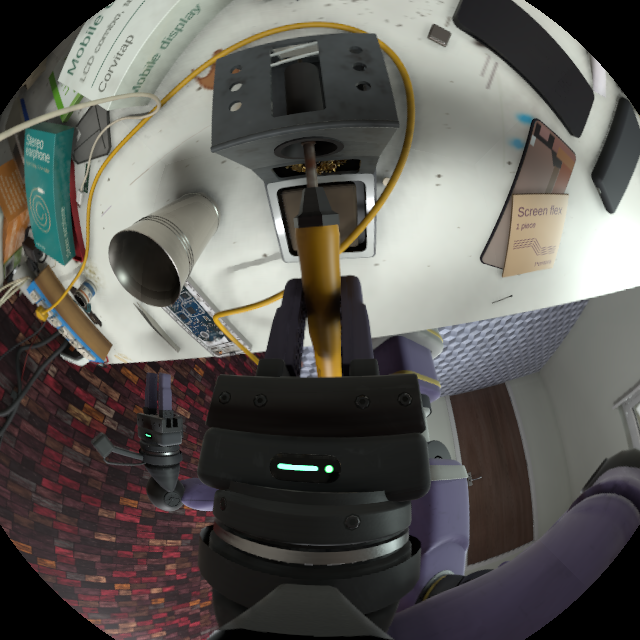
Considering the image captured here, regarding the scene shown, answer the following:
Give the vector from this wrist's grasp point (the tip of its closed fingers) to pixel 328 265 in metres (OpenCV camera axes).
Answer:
(0.002, -0.007, -0.023)

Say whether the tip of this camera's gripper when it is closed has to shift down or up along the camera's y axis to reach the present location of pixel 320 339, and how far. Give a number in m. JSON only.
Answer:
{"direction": "down", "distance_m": 0.029}

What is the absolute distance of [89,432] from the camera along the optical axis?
367 millimetres

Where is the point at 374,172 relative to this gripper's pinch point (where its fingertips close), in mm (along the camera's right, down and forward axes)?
(35, -81, 0)

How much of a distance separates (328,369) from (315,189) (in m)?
0.098

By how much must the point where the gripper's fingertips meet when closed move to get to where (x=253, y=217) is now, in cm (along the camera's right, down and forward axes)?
(-5.9, -6.9, 4.7)

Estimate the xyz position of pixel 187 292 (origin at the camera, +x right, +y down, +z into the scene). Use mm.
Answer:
(-153, -32, 233)

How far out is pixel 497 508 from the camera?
1.204 meters

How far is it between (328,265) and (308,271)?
10 mm

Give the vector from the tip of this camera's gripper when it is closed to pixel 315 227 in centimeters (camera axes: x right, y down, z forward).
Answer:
(-0.4, -2.3, -3.2)

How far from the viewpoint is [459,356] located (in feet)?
5.417

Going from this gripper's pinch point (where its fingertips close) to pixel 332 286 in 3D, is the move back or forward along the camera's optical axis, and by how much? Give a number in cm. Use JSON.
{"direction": "back", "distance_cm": 1.8}

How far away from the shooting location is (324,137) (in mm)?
73

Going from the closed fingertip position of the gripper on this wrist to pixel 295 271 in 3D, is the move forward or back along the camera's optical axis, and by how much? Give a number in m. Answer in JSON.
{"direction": "forward", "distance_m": 0.089}

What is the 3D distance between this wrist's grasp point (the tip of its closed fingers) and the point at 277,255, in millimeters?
96

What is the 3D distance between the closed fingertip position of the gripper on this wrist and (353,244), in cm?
6.7

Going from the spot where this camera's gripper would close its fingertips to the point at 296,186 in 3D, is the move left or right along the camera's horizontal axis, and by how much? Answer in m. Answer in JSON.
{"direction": "left", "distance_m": 0.019}

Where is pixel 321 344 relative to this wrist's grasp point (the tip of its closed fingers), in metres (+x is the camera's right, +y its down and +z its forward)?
(-0.001, 0.032, -0.004)

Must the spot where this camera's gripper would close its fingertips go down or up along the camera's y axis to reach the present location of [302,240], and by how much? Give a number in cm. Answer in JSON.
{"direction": "up", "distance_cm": 1.8}
